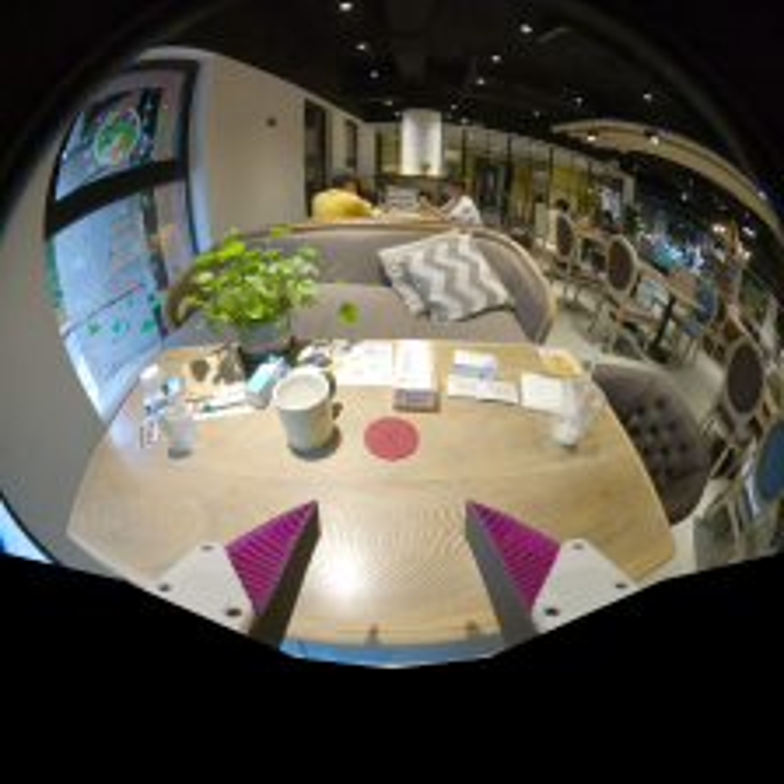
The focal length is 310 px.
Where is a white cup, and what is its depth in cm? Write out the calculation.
Location: (302, 397)
Endpoints: (302, 369), (302, 449)
Apparent size = 449 - 369 = 80 px
Real size: about 12.6 cm
Depth = focal length * real size / apparent size = 310 * 12.6 / 80 = 48.8 cm
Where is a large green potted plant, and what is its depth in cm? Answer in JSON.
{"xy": [253, 292], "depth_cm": 52.0}
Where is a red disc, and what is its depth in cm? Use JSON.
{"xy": [386, 439], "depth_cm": 49.5}
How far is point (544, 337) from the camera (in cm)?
115.4
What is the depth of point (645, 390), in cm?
75.1
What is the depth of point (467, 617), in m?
0.276
